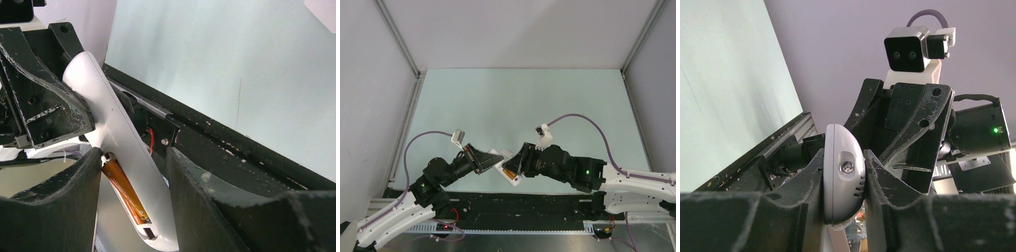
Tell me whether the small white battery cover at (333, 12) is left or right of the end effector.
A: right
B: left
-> A
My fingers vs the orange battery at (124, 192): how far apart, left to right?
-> 0.006 m left
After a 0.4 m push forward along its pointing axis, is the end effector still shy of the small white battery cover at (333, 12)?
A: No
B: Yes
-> A
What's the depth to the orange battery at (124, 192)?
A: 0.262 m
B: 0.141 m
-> B
